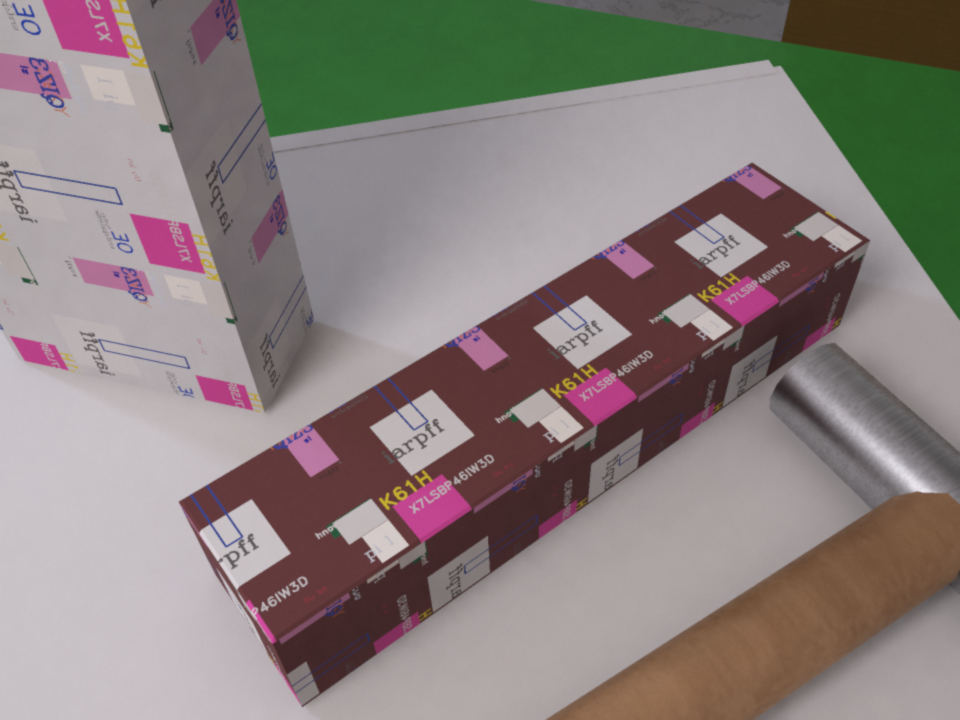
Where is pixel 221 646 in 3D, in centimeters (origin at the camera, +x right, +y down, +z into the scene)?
(-6.7, 7.4, 25.7)

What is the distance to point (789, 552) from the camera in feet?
0.881

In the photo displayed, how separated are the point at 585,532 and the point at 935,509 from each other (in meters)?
0.089

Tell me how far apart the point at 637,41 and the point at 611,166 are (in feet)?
2.558

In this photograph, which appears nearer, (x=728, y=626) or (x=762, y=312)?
(x=728, y=626)

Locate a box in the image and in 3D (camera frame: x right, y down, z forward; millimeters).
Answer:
[517, 424], at (9, 16, 251)

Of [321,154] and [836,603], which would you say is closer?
[836,603]

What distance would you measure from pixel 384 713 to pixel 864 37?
49.76 inches

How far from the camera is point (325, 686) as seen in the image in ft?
0.808

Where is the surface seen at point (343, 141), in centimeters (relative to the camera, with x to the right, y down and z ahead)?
(-5.3, -8.5, 38.9)

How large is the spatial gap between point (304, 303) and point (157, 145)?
9.7cm

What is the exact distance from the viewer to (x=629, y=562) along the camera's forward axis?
0.268 meters

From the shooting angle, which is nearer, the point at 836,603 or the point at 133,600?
the point at 836,603

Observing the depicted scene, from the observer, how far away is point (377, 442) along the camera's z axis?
0.249 meters

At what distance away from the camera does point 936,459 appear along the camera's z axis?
255 millimetres

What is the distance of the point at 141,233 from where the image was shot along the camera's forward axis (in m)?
0.254

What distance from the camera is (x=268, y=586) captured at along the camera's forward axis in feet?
0.738

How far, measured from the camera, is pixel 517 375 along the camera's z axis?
26.1 cm
